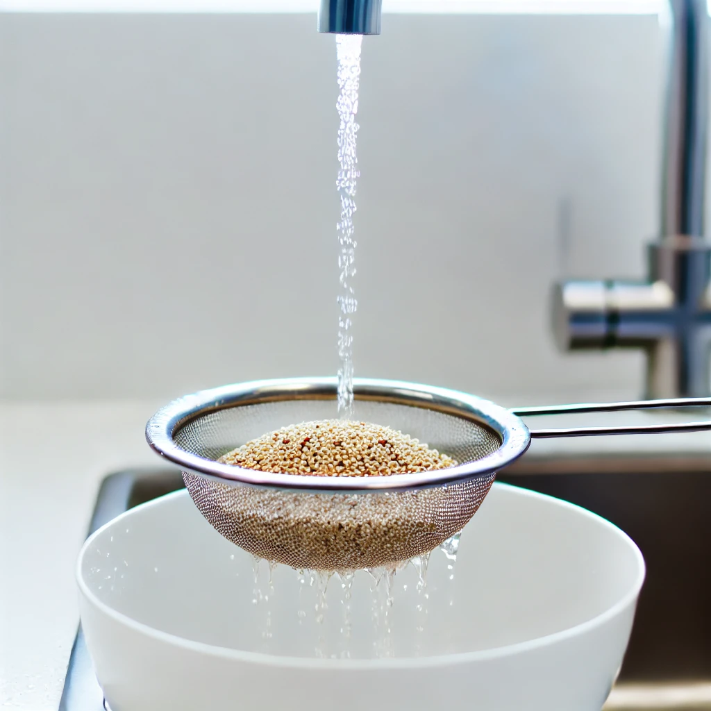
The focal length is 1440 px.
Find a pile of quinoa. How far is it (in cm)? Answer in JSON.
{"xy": [337, 451], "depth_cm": 62.9}
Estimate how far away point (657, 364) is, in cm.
88.4
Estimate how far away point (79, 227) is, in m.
0.94
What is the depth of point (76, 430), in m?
0.91
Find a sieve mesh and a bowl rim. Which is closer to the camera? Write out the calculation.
Sieve mesh: at (335, 512), depth ≈ 60.4 cm
Bowl rim: at (361, 661), depth ≈ 51.0 cm
Comparison: 51.0 < 60.4
Closer: bowl rim
